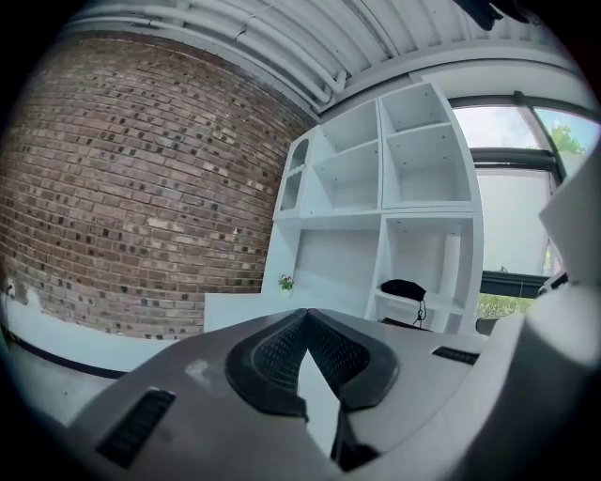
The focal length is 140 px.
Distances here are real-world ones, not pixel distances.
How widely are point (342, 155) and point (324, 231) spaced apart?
50.3 centimetres

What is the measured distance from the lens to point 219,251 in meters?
0.823

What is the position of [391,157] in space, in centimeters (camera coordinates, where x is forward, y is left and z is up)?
(46.7, -34.9, 33.2)

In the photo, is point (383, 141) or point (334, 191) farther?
point (334, 191)

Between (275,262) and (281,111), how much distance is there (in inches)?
51.97

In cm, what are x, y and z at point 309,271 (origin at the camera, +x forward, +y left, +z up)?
(102.0, -4.3, -23.0)

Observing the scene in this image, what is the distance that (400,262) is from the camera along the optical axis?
564 millimetres

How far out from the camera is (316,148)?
0.769m

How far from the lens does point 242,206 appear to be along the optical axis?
906mm

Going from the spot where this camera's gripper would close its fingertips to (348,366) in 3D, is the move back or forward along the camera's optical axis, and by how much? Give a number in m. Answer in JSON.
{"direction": "back", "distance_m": 0.050}

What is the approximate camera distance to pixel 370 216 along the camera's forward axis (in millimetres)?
476

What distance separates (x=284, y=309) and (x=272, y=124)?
54.22 inches

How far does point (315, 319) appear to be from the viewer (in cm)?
9.4

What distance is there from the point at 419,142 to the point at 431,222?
0.327m

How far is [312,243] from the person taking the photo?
103.7 centimetres

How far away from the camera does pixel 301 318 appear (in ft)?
0.318

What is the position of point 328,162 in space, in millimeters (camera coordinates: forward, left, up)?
(685, -129, 406)

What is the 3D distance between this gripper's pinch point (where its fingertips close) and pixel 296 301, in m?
0.851

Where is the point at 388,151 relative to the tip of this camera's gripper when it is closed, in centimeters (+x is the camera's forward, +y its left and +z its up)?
(33.9, -31.9, 39.7)

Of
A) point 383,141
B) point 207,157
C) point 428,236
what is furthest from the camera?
point 207,157

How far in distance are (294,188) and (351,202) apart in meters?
0.347

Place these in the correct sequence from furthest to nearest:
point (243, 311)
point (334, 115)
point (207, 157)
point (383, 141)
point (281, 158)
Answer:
point (334, 115), point (281, 158), point (207, 157), point (243, 311), point (383, 141)

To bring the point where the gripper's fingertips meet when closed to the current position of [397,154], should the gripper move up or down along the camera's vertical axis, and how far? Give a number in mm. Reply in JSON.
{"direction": "up", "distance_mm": 422}

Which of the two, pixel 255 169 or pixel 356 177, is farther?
pixel 255 169

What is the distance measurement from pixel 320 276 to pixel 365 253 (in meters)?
0.348

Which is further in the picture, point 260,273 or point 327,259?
point 260,273

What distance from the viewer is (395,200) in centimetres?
49.9
